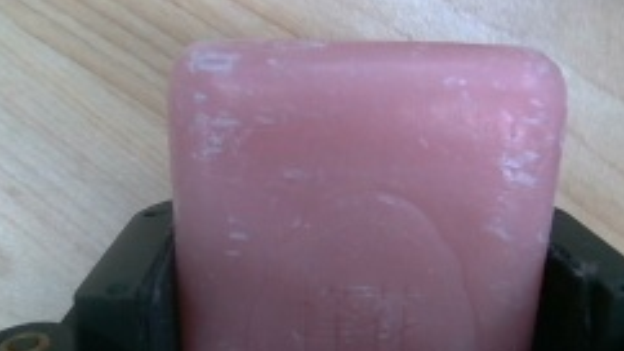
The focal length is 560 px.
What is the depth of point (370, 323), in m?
0.078
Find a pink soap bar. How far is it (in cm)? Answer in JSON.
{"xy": [364, 150], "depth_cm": 7.2}
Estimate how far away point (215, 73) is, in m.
0.071
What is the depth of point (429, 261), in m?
0.076
